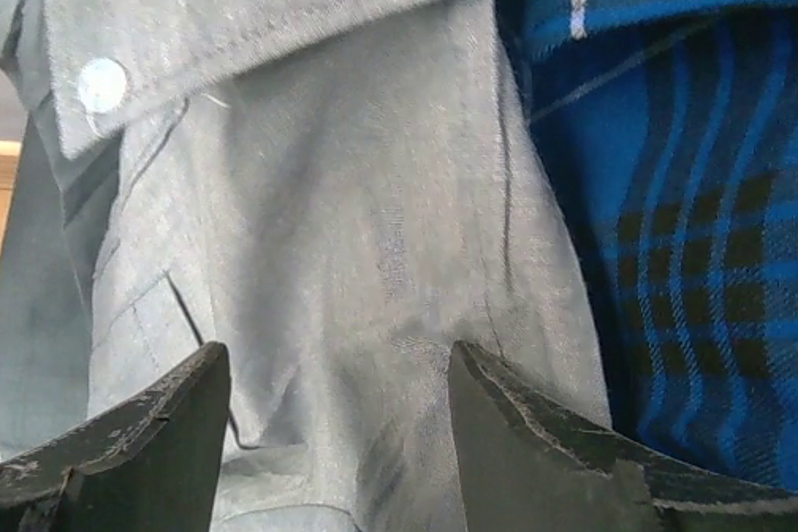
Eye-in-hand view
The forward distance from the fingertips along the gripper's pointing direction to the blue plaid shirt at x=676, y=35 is 1.7 in.
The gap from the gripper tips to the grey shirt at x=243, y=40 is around 2.9 in.
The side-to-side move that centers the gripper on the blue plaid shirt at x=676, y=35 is 2.9 in to the right.
